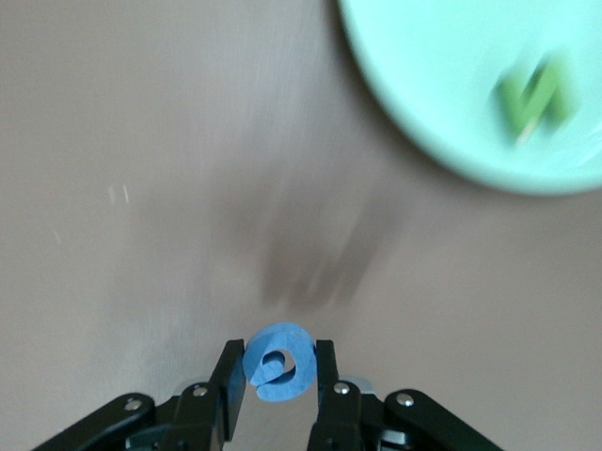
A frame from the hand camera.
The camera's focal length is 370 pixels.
more distant of the small blue letter at 276,363 / the point at 49,332 ... The point at 49,332
depth of the green letter at 534,97 ... 17.1 cm
the point at 145,381 camera depth ... 19.6 cm
